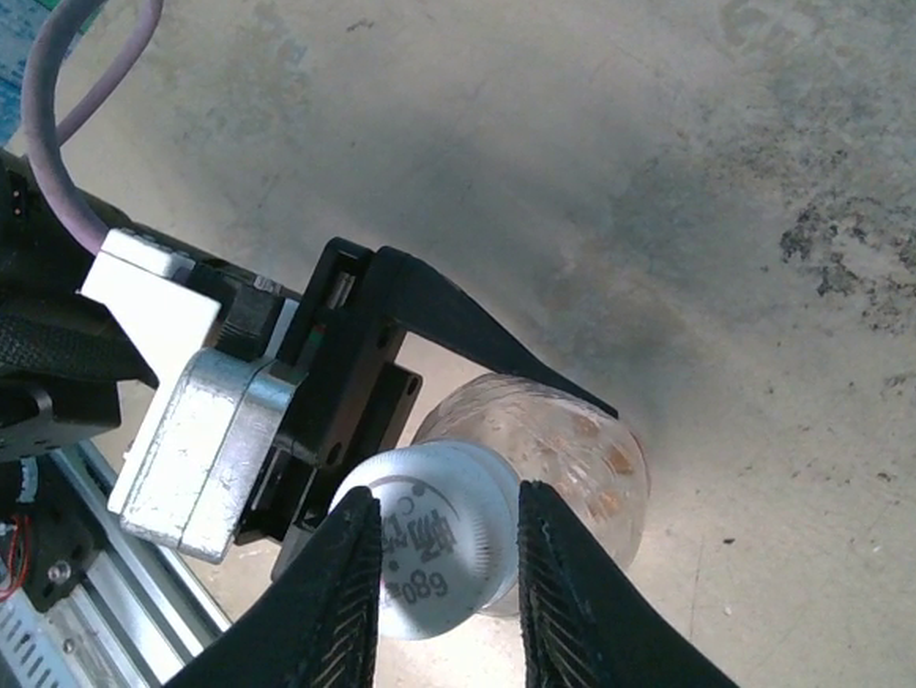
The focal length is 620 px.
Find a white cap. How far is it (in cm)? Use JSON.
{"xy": [446, 494], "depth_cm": 10.4}
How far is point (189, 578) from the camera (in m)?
0.41
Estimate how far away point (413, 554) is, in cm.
10.4
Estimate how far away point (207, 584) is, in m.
0.40
